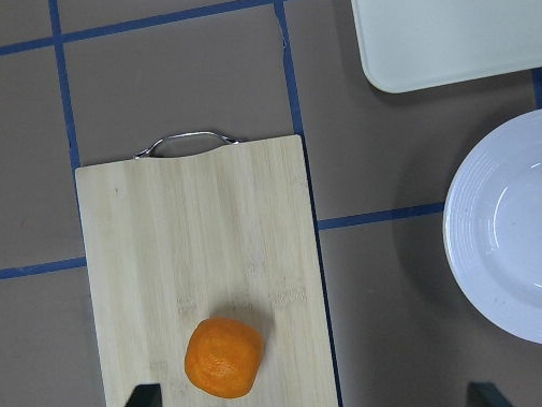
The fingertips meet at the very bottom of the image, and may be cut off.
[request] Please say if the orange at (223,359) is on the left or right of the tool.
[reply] left
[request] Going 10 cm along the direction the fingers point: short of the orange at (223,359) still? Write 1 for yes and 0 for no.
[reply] 1
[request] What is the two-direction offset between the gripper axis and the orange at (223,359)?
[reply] 5.7 cm left, 10.1 cm down
